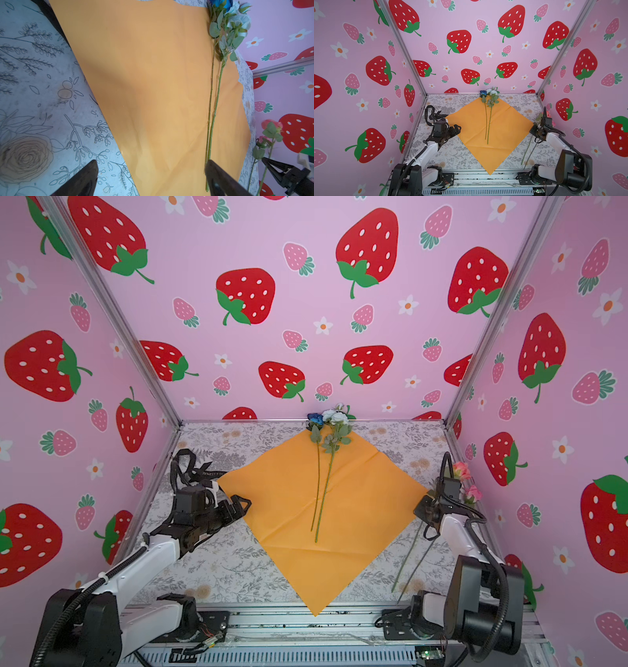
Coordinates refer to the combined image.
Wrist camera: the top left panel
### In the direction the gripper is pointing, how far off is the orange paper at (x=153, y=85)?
Approx. 127 mm.

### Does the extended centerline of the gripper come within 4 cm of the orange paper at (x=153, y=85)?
Yes.

